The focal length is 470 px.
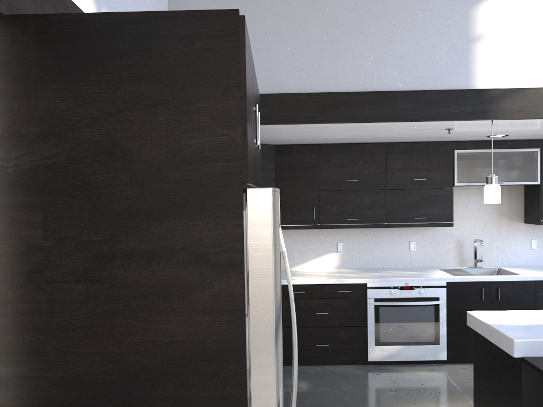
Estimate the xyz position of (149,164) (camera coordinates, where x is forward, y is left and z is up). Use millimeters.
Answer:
(1120, 290, 110)

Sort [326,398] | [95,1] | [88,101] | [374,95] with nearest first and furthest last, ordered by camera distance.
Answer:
[88,101], [95,1], [374,95], [326,398]

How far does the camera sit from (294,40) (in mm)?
3005

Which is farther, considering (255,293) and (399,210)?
(399,210)

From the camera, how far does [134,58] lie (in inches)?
43.8

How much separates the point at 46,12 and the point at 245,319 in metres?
1.05

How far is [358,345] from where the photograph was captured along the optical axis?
4739 mm

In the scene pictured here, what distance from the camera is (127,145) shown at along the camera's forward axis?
1120mm

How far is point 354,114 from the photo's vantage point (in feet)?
9.81

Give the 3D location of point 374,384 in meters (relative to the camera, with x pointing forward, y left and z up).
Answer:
(4.29, -0.94, -1.59)

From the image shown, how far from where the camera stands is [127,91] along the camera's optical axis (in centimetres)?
112

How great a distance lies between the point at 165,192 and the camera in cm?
112

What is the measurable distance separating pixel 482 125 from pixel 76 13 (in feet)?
11.5

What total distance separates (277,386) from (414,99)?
2304 millimetres

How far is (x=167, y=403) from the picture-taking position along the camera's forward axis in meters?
1.14

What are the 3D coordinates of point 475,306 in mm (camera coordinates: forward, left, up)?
(4707, -2041, -955)

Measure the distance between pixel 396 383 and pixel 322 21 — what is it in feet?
10.4

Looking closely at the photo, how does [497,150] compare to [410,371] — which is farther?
[497,150]

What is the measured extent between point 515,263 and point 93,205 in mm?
5338

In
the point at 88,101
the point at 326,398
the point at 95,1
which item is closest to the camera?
the point at 88,101

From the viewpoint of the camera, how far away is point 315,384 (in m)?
4.31

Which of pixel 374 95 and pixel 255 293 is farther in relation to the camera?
pixel 374 95

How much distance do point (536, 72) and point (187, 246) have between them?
282 centimetres
